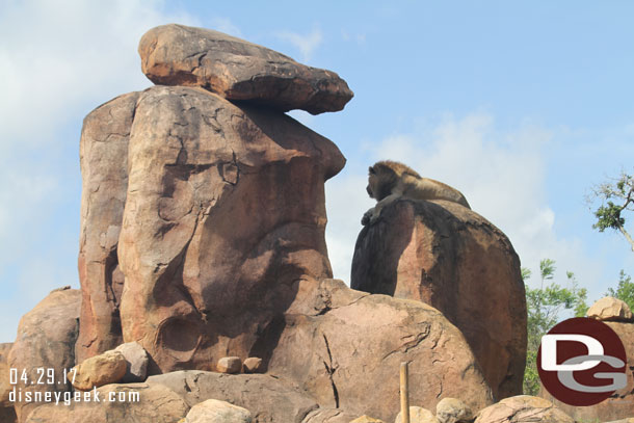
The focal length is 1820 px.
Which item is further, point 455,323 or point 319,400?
point 455,323

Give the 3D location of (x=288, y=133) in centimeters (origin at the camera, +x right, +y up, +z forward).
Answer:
(-29, 78, 1820)

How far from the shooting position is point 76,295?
1934cm

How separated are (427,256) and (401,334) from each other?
398 cm

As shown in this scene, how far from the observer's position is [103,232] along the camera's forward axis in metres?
17.7

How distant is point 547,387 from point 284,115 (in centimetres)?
499

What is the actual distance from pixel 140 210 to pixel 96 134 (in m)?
2.02

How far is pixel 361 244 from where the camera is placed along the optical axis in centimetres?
2156

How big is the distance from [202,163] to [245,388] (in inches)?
93.0

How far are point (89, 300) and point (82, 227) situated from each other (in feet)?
2.58

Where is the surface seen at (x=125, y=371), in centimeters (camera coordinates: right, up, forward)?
(-160, -134, 1515)

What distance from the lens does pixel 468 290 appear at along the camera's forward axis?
69.5 ft

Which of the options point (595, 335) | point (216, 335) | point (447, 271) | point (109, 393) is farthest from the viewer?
point (595, 335)

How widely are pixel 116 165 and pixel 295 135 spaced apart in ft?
5.97

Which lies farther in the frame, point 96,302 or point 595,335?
point 595,335

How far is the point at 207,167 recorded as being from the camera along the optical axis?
16703 mm

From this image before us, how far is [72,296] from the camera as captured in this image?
19281 mm

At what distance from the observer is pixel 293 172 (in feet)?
59.1

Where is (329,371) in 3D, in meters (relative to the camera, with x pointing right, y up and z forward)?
(0.12, -1.43, 16.27)

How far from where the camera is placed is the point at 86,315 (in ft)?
58.7

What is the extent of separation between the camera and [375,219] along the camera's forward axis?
21.1m

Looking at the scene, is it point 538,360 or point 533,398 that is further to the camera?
point 538,360

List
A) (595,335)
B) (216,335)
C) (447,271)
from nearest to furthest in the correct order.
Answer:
(216,335) → (447,271) → (595,335)
